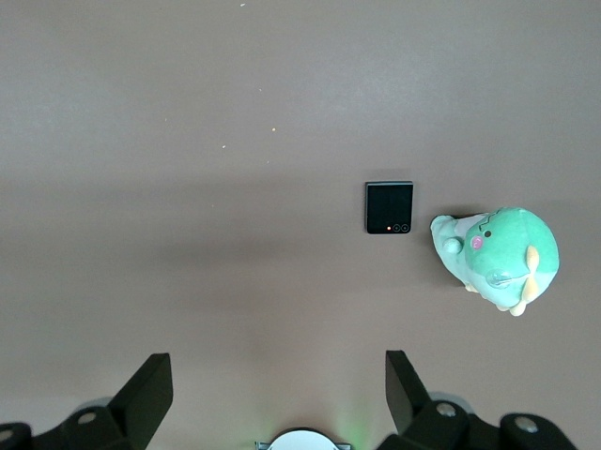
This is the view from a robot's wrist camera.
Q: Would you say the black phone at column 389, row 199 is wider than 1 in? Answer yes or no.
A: Yes
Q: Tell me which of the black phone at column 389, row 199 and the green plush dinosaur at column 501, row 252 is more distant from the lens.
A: The black phone is farther.
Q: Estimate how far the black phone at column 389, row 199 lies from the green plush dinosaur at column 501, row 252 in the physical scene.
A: I get 19.4 cm.
